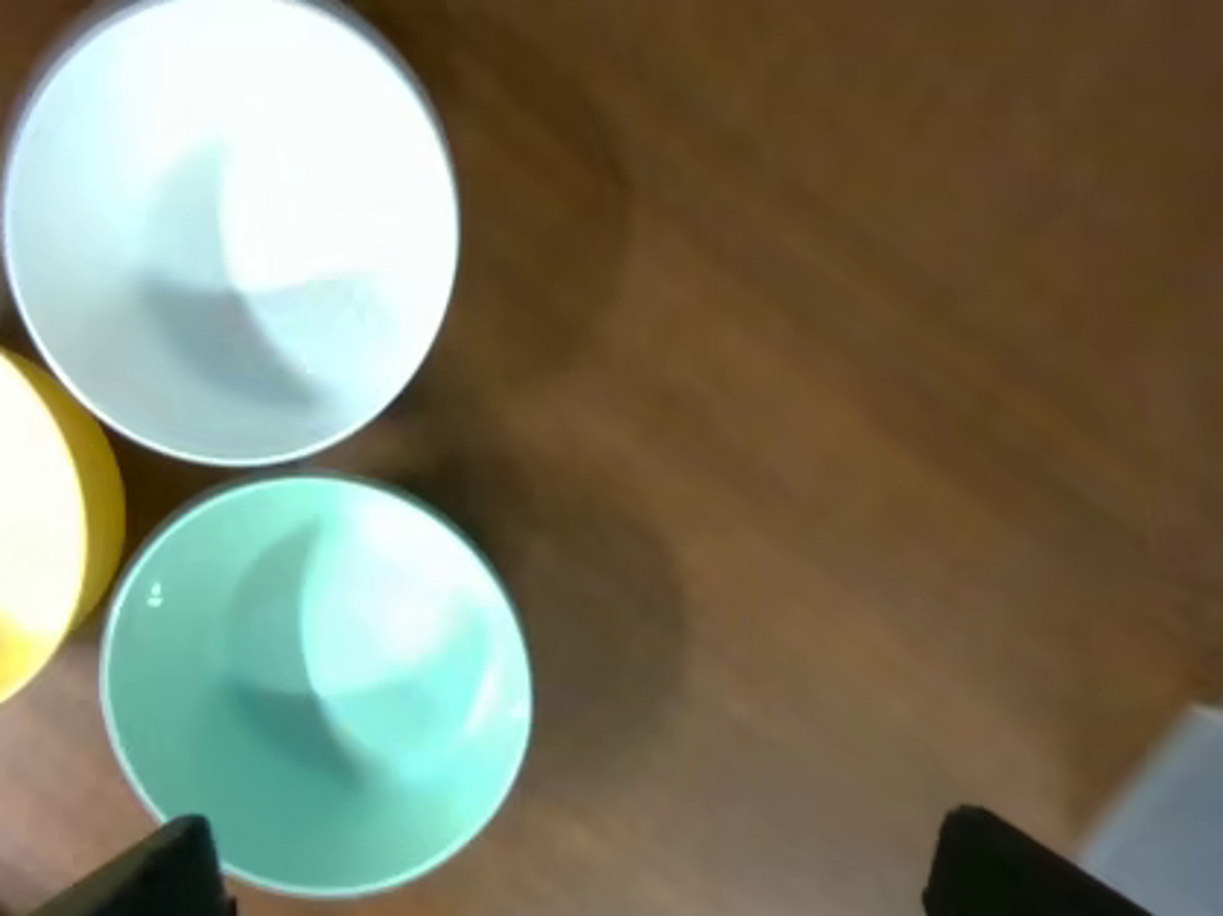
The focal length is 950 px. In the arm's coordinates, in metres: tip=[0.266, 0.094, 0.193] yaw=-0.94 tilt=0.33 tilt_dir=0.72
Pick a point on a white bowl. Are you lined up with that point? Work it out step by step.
White bowl: pixel (232, 188)
Where the gripper would land: (608, 554)
Gap right in the picture ≈ -0.116 m
Gap up in the picture ≈ 0.111 m
Picture right, in the arm's axes = (cos(yaw), sin(yaw)) = (cos(-0.94), sin(-0.94)) = (0.590, -0.808)
Picture up, in the arm's axes = (-sin(yaw), cos(yaw)) = (0.808, 0.590)
Move = gap right × picture right + gap up × picture up = -0.116 × (0.590, -0.808) + 0.111 × (0.808, 0.590) = (0.021, 0.159) m
New position = tip + move = (0.266, 0.094) + (0.021, 0.159) = (0.287, 0.253) m
Length of the move = √(0.021² + 0.159²) = 0.160 m
Lined up (within 0.02 m)? 0.160 ≥ 0.02, so no
